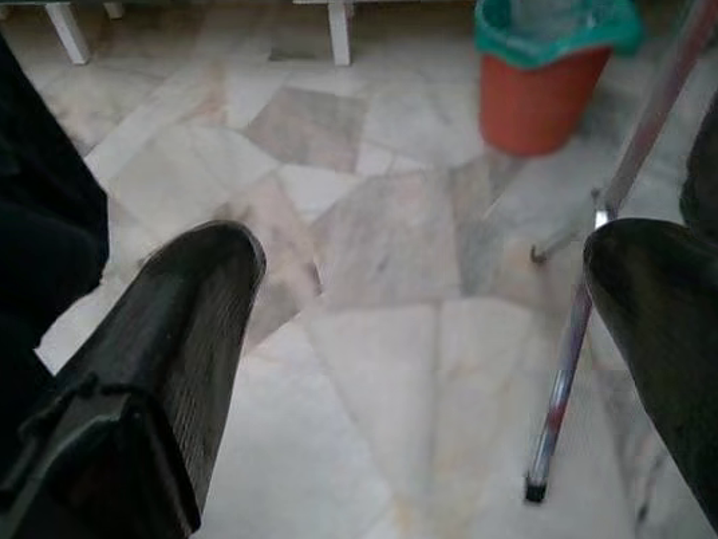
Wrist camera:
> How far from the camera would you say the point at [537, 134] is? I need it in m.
1.043 m.
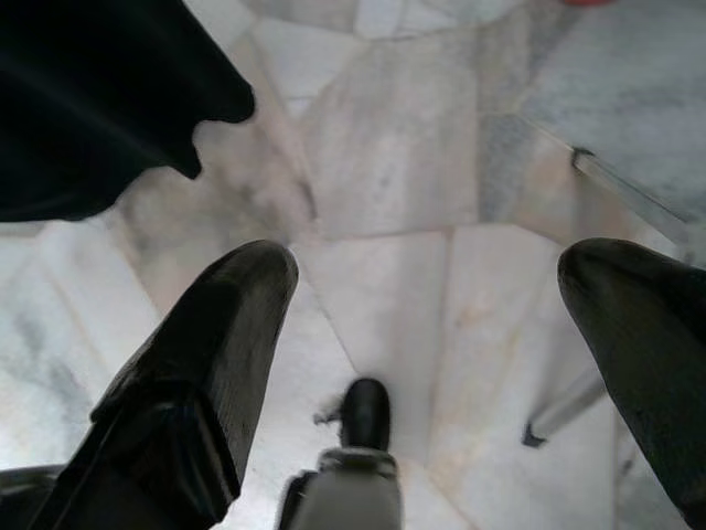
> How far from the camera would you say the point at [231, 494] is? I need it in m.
0.067 m.
